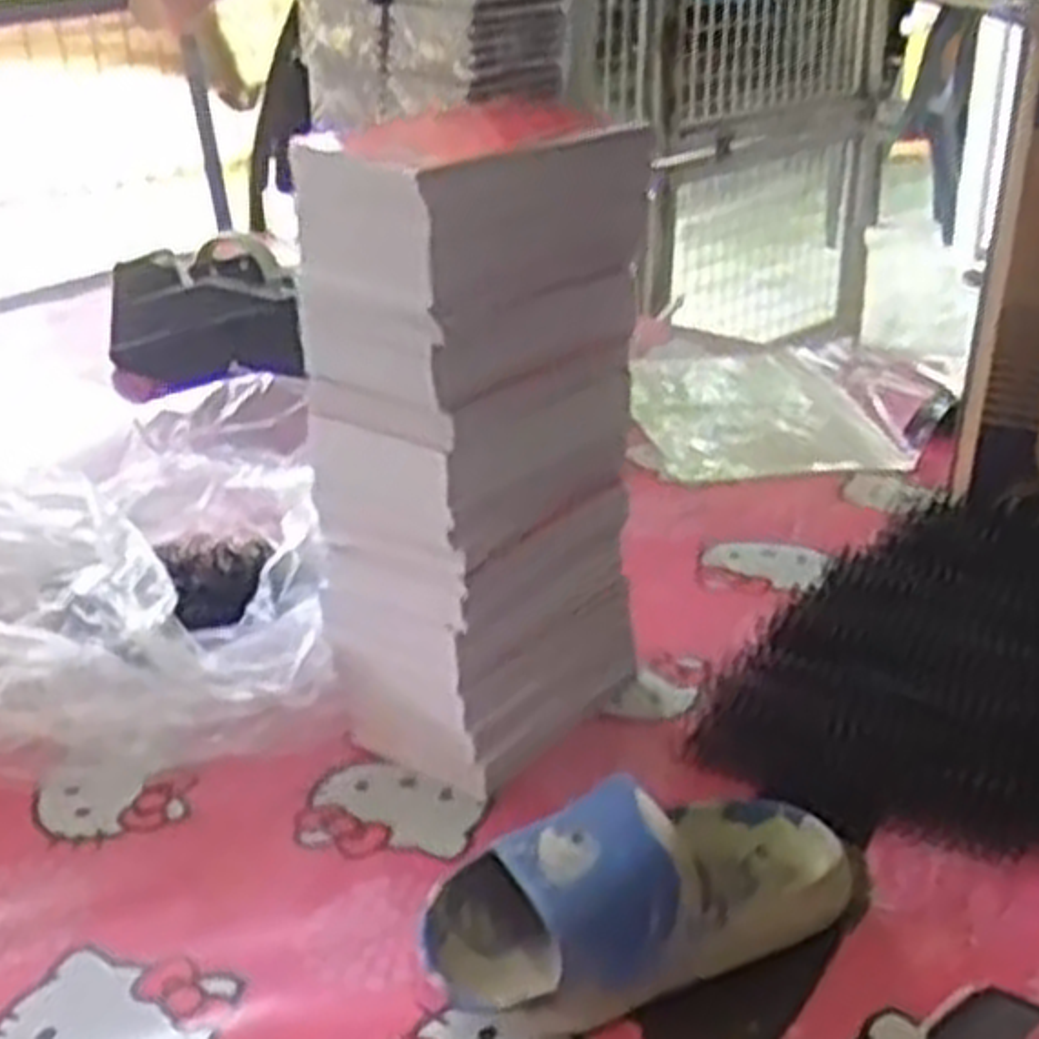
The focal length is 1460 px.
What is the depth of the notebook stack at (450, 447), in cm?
65.5
